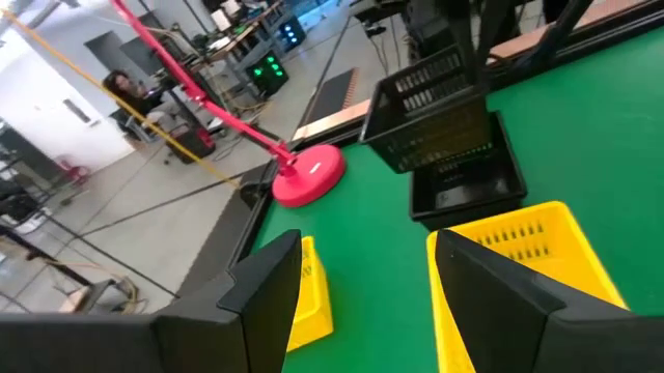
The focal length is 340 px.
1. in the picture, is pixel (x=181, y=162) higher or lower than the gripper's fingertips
Higher
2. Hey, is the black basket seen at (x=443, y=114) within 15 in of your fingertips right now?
Yes
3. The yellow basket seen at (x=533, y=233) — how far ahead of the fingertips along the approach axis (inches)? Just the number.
6
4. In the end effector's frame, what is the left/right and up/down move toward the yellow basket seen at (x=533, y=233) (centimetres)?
16 to the right and 8 down
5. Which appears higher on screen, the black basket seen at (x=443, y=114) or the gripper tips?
The black basket seen at (x=443, y=114)
